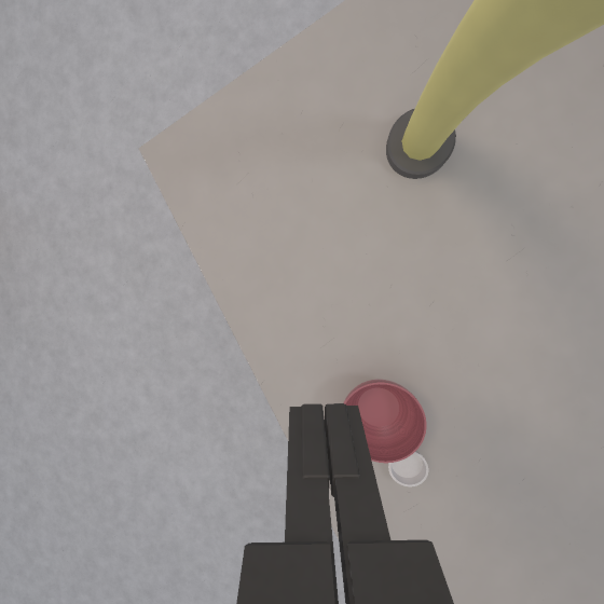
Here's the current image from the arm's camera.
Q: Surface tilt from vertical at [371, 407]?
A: 90°
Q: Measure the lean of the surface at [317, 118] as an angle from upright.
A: 90°
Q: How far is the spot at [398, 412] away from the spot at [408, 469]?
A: 9 centimetres
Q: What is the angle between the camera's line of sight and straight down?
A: 11°
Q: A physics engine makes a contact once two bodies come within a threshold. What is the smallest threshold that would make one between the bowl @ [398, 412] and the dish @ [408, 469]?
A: 2 centimetres
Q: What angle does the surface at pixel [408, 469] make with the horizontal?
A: 0°
